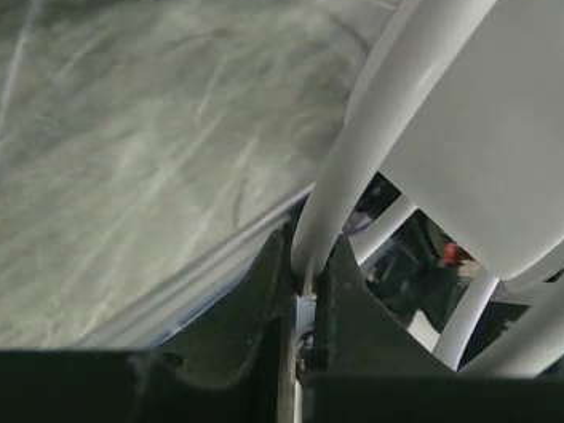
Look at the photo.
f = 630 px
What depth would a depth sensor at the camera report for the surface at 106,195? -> 219 mm
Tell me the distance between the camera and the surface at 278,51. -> 231 mm
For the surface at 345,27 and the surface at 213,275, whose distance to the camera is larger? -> the surface at 213,275
